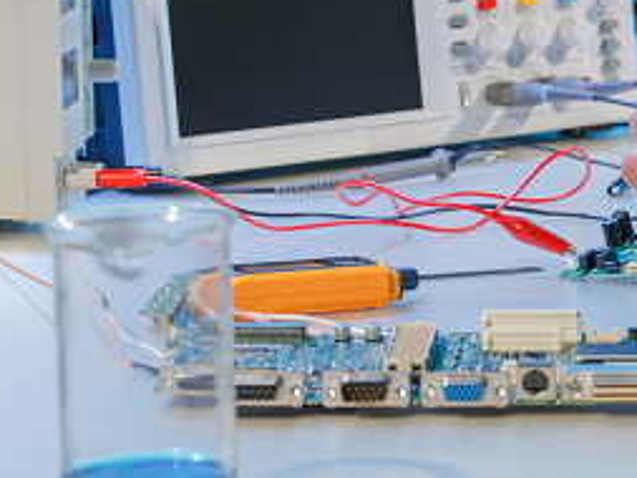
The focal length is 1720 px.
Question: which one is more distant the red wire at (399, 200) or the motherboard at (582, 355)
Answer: red wire

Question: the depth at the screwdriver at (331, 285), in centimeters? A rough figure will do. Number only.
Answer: 66

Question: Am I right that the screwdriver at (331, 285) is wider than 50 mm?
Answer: no

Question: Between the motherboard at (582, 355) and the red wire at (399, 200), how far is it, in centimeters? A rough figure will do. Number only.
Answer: 31

